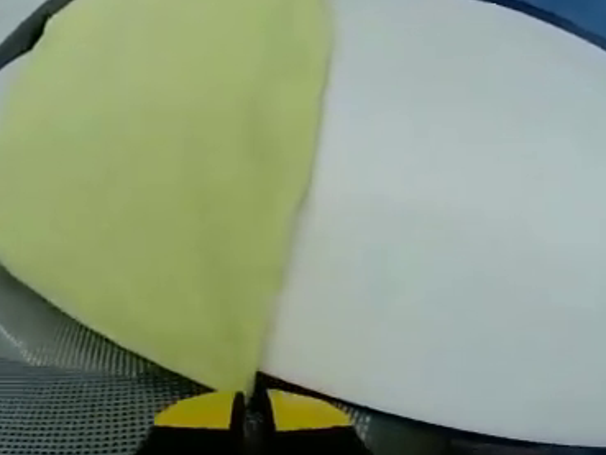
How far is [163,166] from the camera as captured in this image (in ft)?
0.55

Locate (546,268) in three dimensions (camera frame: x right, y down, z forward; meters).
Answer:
(0.096, 0.014, 0.111)

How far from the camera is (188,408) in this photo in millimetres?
91

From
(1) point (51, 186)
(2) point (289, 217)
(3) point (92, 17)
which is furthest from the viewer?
(3) point (92, 17)

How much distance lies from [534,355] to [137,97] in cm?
24.9

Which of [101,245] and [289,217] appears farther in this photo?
[101,245]

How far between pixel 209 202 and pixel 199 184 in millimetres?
12

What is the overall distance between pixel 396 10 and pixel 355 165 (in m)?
0.10

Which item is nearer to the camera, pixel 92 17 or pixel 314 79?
pixel 314 79

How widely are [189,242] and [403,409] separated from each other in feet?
0.38

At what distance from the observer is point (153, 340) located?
0.486ft

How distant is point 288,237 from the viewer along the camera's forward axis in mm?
137

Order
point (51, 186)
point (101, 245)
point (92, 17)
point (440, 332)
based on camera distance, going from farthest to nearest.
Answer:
point (92, 17) > point (51, 186) > point (101, 245) > point (440, 332)

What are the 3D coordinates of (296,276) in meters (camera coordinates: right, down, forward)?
(-0.002, 0.019, 0.137)

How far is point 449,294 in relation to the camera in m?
0.12

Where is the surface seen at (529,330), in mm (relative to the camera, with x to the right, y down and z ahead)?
(87, 37, 107)

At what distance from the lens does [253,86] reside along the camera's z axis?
15.7 cm

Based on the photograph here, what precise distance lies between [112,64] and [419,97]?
0.22 metres

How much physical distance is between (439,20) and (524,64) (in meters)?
0.05

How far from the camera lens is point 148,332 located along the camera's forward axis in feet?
0.49

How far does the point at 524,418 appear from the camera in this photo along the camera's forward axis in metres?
0.10

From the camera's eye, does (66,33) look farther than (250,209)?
Yes

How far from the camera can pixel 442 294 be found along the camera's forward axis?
0.396 feet
